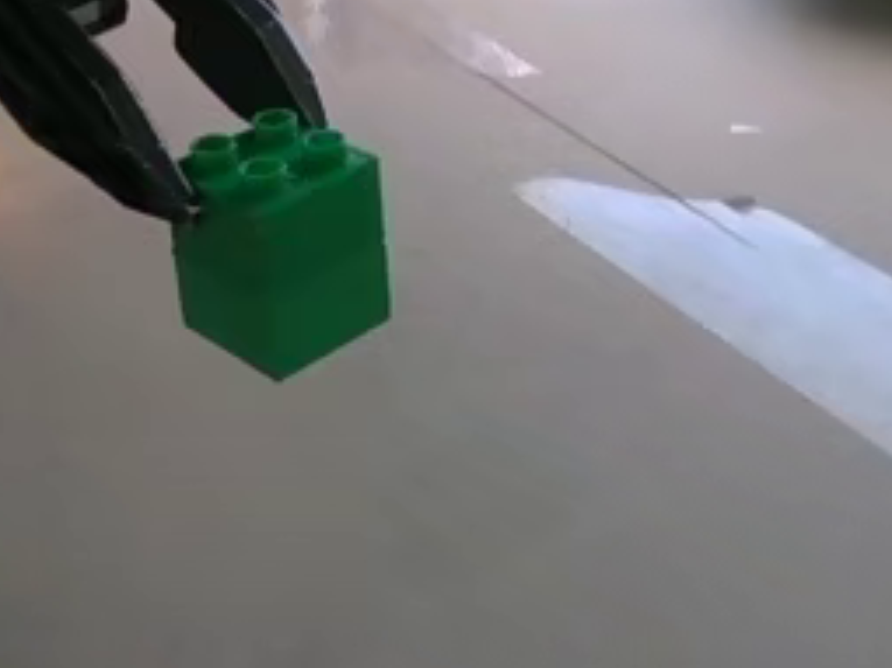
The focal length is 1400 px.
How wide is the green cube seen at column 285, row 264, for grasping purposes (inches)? around 1.6 in
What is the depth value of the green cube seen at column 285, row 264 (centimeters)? around 25.8 cm
